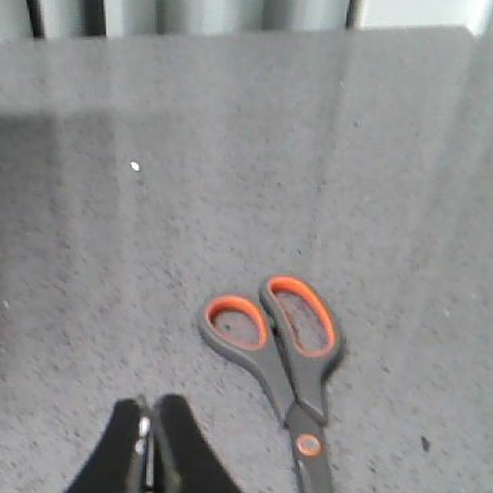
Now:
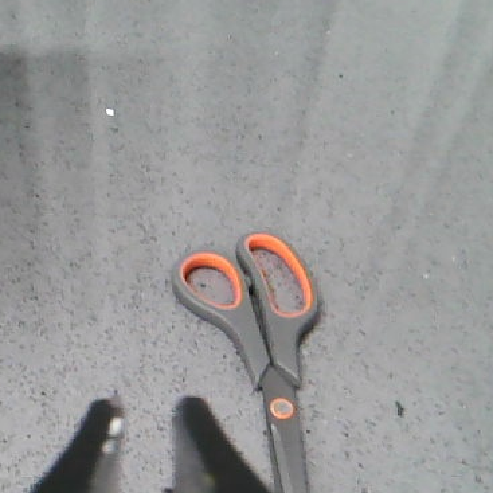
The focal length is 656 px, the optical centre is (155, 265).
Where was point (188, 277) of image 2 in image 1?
[214, 320]
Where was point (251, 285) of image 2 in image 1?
[275, 325]
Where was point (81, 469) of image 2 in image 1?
on the gripper
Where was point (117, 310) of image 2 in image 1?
[146, 353]
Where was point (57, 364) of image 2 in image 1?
[89, 406]
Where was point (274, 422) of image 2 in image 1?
[301, 458]
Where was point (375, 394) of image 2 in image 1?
[400, 429]
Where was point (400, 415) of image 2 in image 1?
[426, 450]
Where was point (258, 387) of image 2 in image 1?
[284, 424]
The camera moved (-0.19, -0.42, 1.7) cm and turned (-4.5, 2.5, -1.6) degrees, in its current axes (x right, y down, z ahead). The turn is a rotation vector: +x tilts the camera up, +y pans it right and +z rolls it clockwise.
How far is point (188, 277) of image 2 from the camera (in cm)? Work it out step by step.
Same point in image 1: (214, 320)
Lens distortion: small
Corrected for the turn = (214, 320) rotated by (4.5, -2.5, 1.6) degrees = (184, 269)
Disparity in y = 269 - 277 = -8 px, too small to triangulate
Depth: about 37.6 cm
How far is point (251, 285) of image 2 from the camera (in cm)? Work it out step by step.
Same point in image 1: (275, 325)
Lens distortion: small
Corrected for the turn = (275, 325) rotated by (4.5, -2.5, 1.6) degrees = (244, 276)
Disparity in y = 276 - 285 = -9 px, too small to triangulate
Depth: about 36.6 cm
